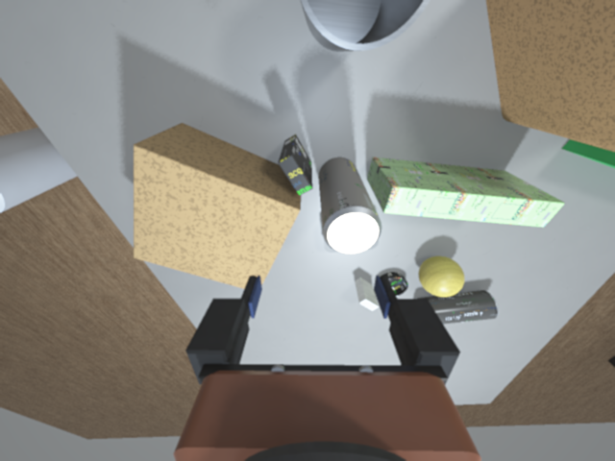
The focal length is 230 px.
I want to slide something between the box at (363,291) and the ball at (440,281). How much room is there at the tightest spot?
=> Roughly 8.1 cm.
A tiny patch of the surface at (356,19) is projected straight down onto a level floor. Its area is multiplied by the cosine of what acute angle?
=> Roughly 0 deg.
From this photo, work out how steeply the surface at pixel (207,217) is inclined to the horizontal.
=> Roughly 0 deg.
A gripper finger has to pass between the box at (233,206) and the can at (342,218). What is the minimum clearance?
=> Roughly 2.1 cm.
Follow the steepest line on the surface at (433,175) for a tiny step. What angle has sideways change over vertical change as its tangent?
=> Roughly 0 deg.
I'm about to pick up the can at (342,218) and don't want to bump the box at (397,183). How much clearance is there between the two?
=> Roughly 1.4 cm.
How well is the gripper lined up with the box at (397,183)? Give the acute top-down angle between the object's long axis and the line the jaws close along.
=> Roughly 6 deg.
